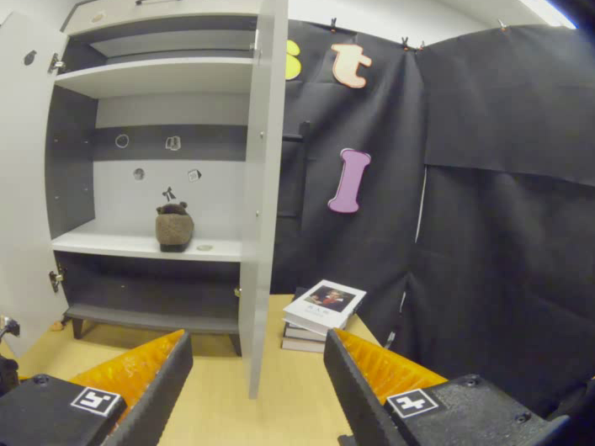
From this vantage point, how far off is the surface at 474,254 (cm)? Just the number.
86.2

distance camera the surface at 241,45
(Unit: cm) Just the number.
62.2

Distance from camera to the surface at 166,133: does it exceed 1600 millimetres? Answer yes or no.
no

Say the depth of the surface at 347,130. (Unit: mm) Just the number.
1077

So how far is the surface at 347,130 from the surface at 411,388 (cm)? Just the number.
113.5

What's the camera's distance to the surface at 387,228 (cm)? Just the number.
117.3

